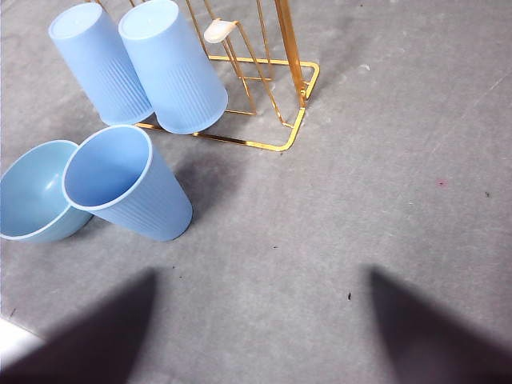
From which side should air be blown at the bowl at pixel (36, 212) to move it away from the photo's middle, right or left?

right

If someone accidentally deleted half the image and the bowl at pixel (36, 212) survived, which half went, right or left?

right

